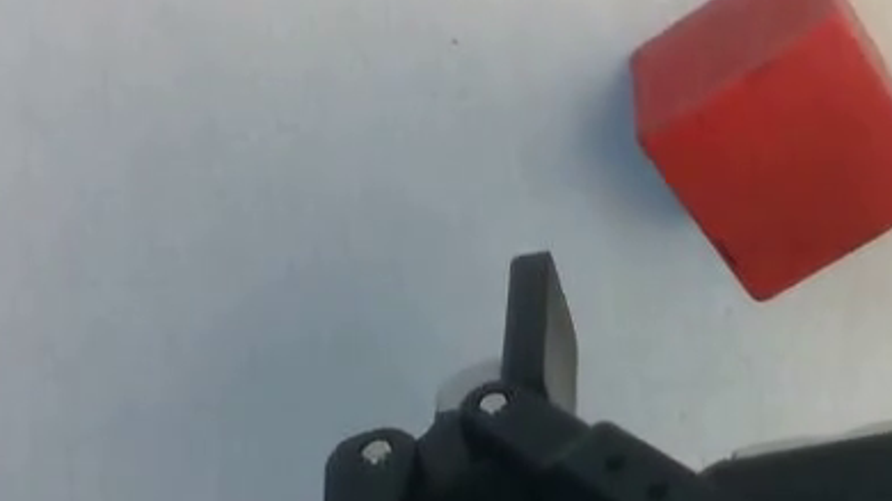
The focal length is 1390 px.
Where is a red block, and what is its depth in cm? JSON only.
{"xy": [778, 129], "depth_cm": 28.4}
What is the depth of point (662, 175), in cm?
29.1
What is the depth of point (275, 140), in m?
0.341
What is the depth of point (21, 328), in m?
0.371
